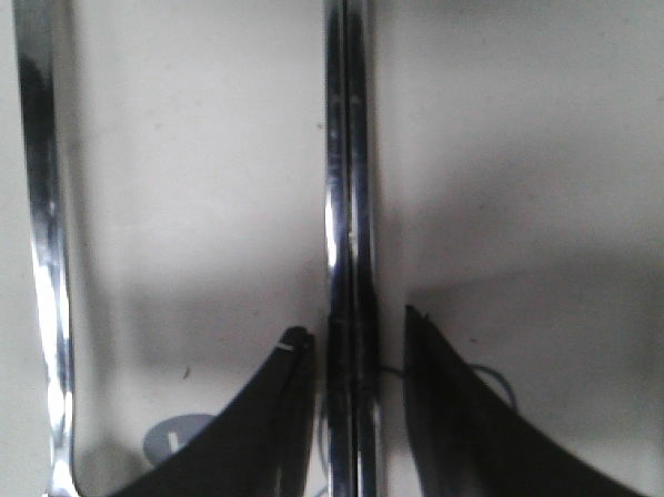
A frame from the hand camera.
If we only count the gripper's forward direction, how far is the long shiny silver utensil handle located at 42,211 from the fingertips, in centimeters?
1.4 centimeters
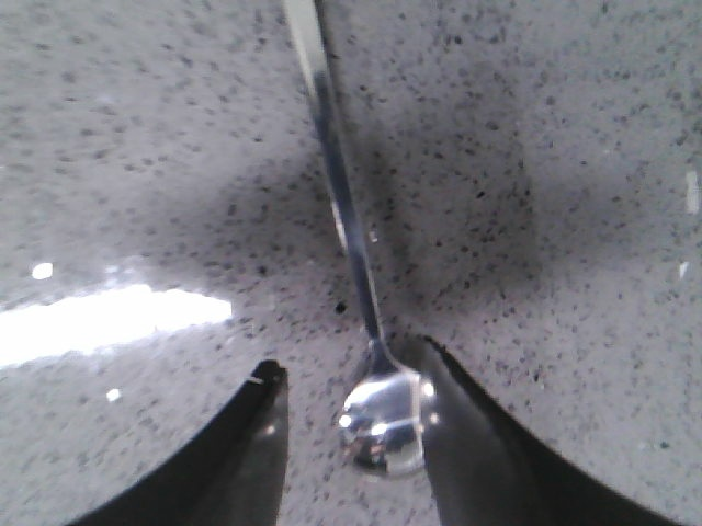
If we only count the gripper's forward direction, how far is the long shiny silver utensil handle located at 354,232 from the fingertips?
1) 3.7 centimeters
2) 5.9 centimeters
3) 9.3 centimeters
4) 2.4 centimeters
2
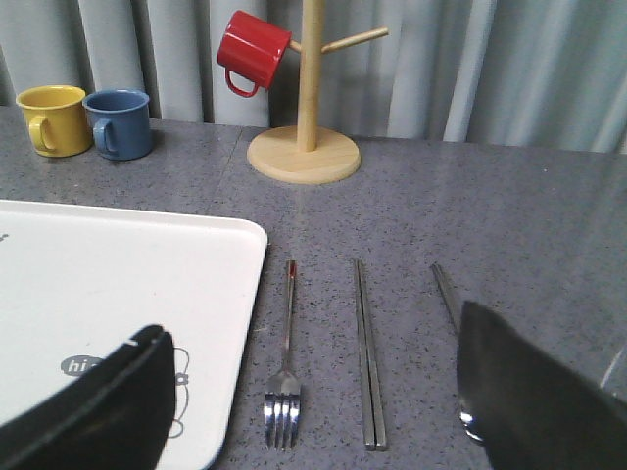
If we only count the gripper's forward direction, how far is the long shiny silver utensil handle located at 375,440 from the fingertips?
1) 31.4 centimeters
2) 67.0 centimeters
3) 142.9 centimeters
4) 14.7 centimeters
4
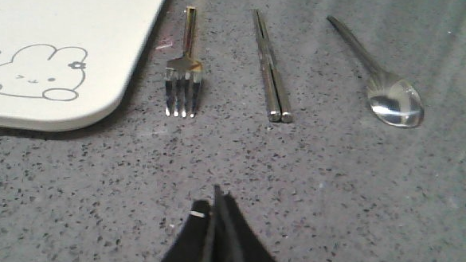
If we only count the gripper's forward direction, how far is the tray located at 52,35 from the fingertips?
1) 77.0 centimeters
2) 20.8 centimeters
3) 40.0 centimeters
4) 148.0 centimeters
2
